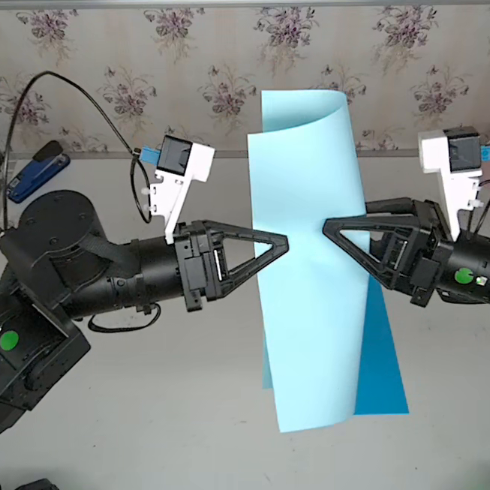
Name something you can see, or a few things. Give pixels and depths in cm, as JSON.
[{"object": "dark blue paper sheet", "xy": [380, 386], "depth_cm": 89.4}, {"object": "blue black stapler", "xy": [50, 160], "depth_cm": 116.9}]
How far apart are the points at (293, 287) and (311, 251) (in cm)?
3.7
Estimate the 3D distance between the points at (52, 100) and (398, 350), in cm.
83.7
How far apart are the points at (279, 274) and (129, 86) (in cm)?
75.8
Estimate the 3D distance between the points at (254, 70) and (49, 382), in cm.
81.6
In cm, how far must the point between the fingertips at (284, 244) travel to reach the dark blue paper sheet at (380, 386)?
50.5
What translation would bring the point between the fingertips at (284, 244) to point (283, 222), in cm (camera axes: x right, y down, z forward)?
-0.1, -2.0, 0.0
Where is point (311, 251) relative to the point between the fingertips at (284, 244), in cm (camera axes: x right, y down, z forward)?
2.4, 0.6, 0.2
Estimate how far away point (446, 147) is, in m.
0.446
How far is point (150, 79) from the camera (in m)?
1.131
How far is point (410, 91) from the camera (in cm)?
116.5
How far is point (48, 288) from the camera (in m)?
0.412
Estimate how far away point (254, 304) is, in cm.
49.4
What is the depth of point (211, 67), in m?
1.118
